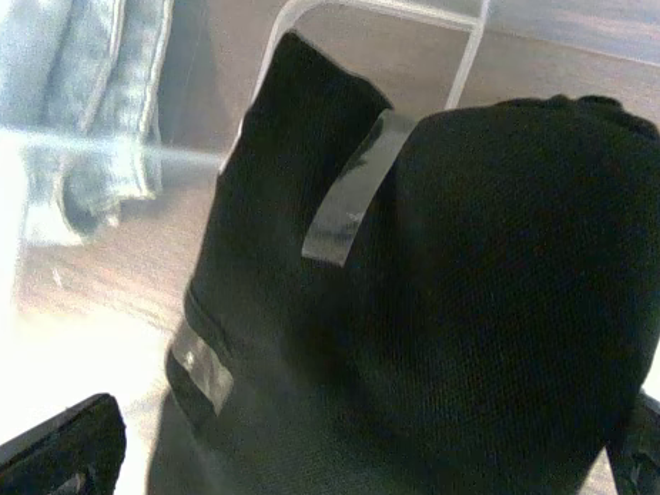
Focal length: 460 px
Of point 488,224 and point 338,143, the one farther from the camera is point 338,143.
From the lens, point 54,380 is about 9 inches away.
The depth gap between point 498,395 and the farther point 71,313 is 5 inches.
From the lens, point 406,334 is about 4 inches away.
Along the camera's viewing axis, point 391,305 is 4 inches out.
